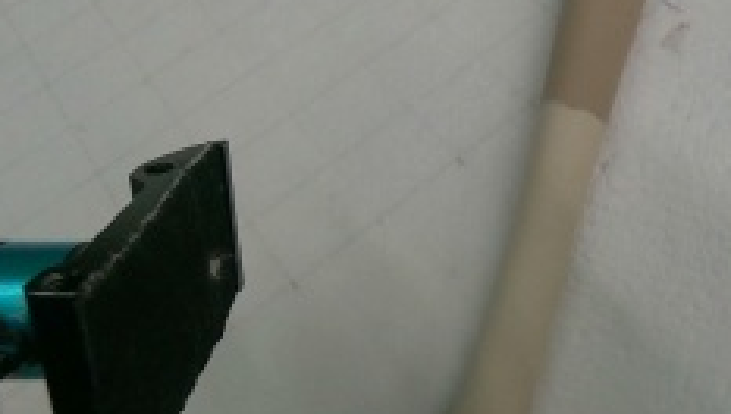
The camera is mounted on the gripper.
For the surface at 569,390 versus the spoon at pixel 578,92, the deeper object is the spoon at pixel 578,92.
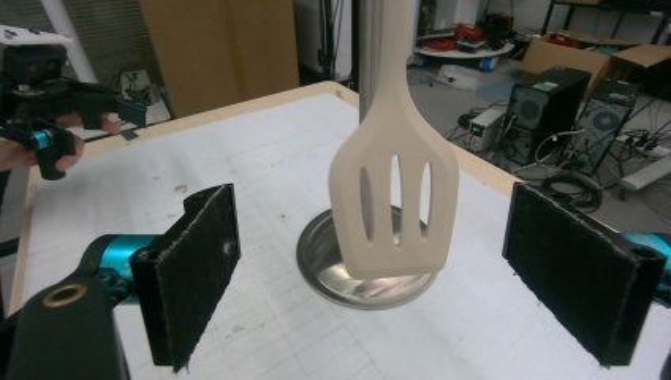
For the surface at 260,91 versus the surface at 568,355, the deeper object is the surface at 260,91.
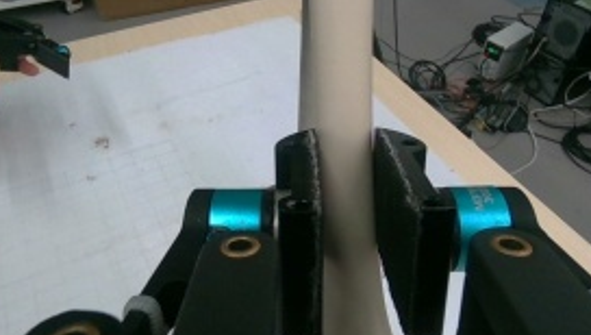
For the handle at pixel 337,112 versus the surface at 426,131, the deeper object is the surface at 426,131.
